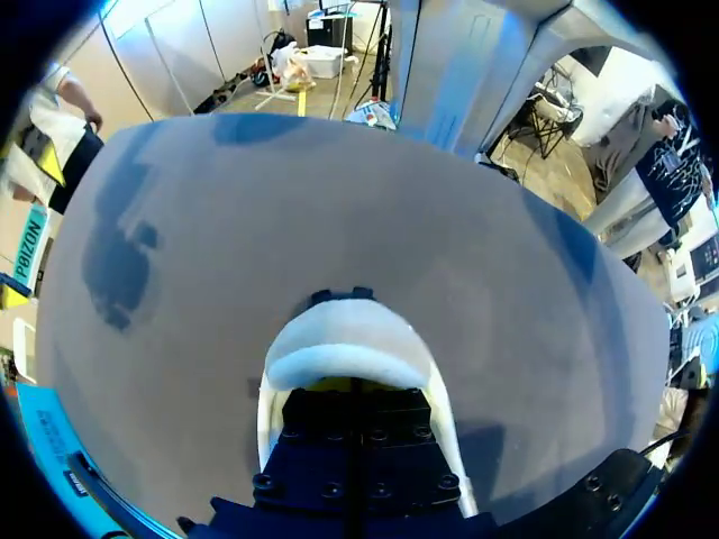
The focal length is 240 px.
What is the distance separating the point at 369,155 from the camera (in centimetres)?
22.8

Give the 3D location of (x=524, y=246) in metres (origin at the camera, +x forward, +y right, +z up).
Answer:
(0.200, 0.172, 0.029)

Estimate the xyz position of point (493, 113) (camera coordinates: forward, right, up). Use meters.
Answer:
(0.399, 0.324, 0.384)

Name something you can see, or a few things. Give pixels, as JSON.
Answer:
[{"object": "shoe", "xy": [348, 337]}]

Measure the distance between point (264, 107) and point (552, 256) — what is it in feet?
6.442

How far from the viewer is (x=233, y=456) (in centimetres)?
13.7

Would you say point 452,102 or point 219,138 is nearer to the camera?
point 219,138

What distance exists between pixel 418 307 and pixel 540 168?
6.331 feet

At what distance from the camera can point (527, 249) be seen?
199 mm

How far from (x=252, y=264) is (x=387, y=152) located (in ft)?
0.583

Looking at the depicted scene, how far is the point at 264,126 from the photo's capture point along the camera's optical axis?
9.66 inches

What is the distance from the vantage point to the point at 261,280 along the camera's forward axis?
7.30 inches

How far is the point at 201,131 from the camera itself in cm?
25.0

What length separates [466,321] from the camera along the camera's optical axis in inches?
7.00

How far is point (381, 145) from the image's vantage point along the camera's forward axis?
0.233 m

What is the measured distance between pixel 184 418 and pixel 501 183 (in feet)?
1.348

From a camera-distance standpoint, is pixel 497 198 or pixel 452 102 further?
pixel 452 102

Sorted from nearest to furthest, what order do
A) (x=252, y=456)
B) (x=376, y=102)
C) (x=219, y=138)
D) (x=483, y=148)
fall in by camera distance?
1. (x=252, y=456)
2. (x=219, y=138)
3. (x=483, y=148)
4. (x=376, y=102)
